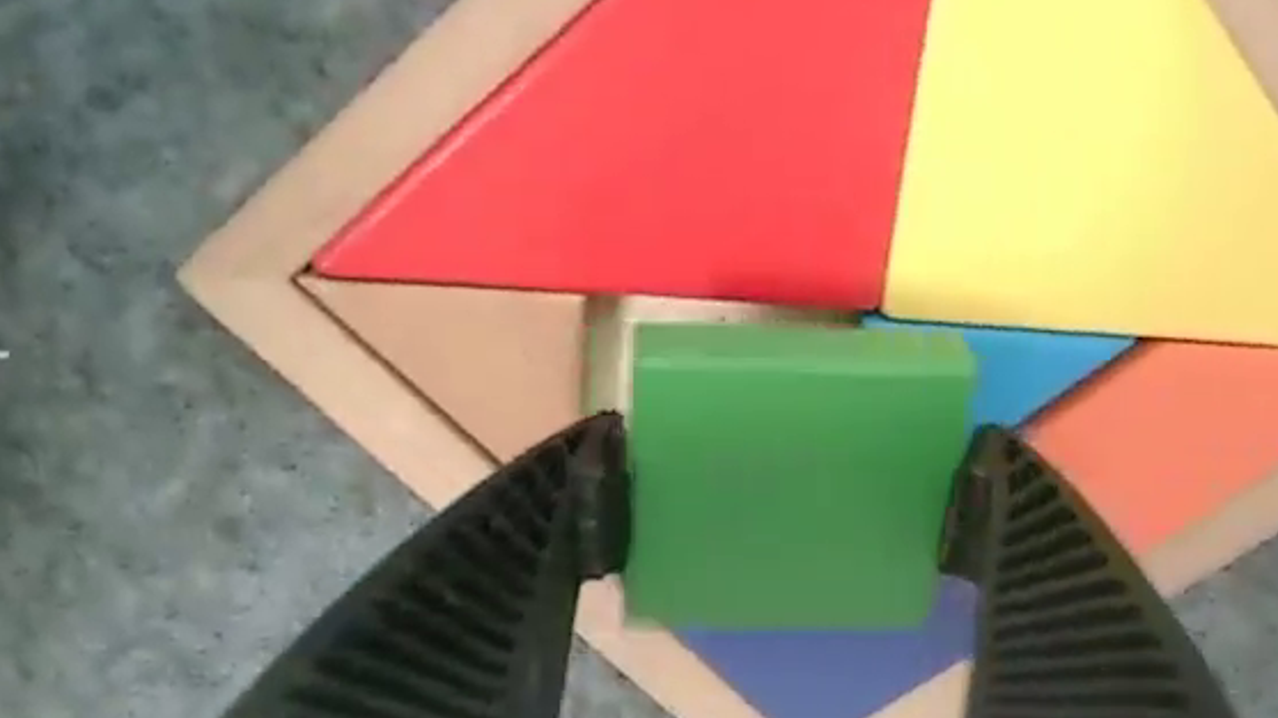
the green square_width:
3.6 centimetres
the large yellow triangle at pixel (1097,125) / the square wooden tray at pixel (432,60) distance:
7.5 centimetres
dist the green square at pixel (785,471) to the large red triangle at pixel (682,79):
4.5 centimetres
